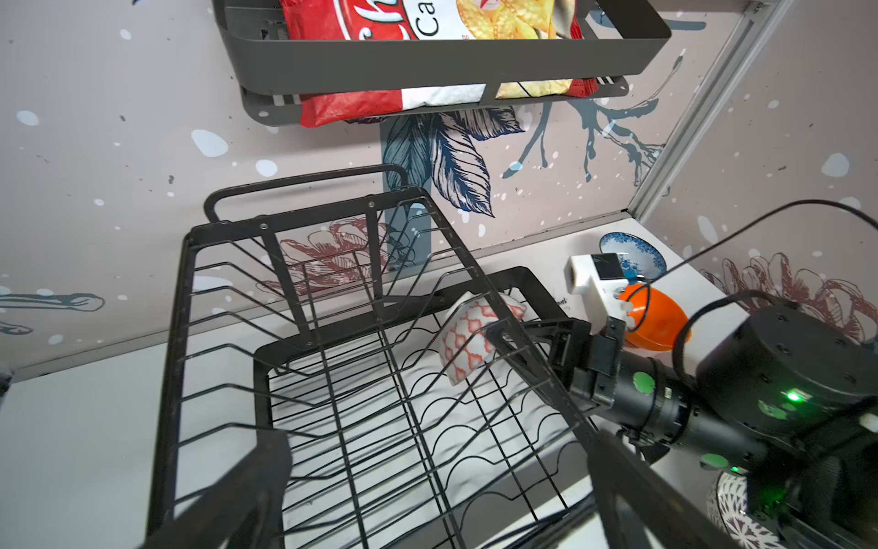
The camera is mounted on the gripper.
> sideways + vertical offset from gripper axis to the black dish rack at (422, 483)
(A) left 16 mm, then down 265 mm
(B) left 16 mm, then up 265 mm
(A) left 16 mm, then down 265 mm
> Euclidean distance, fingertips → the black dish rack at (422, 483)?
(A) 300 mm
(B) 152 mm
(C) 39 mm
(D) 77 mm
(A) 300 mm
